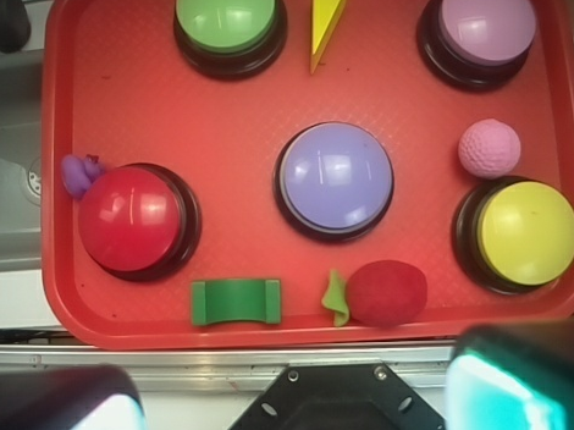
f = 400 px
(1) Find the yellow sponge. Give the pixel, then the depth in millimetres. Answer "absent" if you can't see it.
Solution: absent
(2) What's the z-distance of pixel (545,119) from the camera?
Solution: Roughly 338 mm
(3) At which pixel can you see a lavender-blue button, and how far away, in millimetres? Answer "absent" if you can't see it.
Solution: (335,177), 303 mm
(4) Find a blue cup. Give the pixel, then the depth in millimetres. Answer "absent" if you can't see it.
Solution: absent
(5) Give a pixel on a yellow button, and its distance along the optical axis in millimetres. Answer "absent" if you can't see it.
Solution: (525,231), 287 mm
